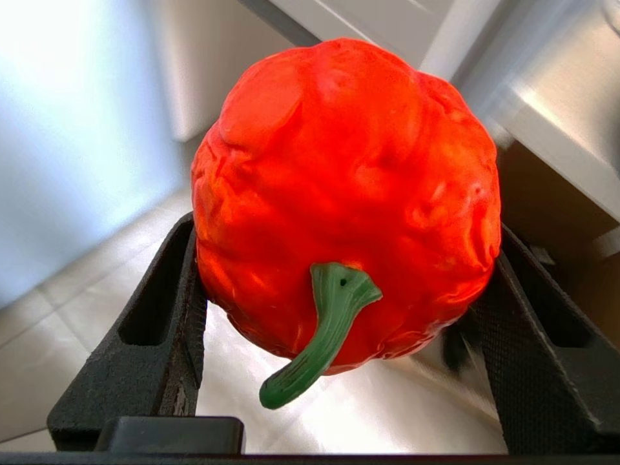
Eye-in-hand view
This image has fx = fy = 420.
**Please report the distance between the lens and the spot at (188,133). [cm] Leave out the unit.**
104

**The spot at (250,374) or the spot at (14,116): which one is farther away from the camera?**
spot at (250,374)

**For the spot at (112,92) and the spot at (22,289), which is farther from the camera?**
spot at (22,289)

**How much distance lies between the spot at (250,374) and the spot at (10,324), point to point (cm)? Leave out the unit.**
61

